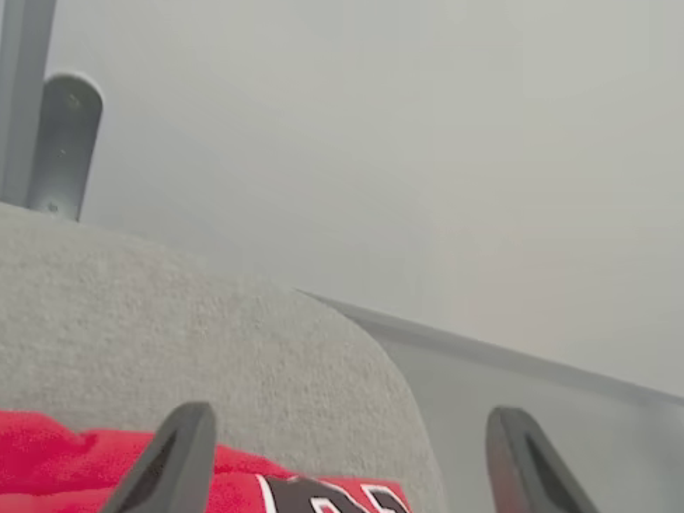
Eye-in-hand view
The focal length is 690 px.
Question: What is the depth value of the spot at pixel (104, 261)? Answer in cm.
Answer: 30.9 cm

Question: Camera-to-spot at pixel (140, 150) range? Answer in cm.
Answer: 61.2 cm

Question: Range to the spot at pixel (110, 449)? Answer in cm.
Answer: 20.8 cm

Question: Farther one, the spot at pixel (278, 147) or the spot at pixel (114, 386)?
Answer: the spot at pixel (278, 147)

Question: What's nearer the camera in this picture, the spot at pixel (118, 97) or the spot at pixel (17, 407)?
Answer: the spot at pixel (17, 407)

Question: Could you tell me how far apart the spot at pixel (278, 147) and the spot at pixel (114, 386) really are? Answer in cm.
Answer: 38.5 cm

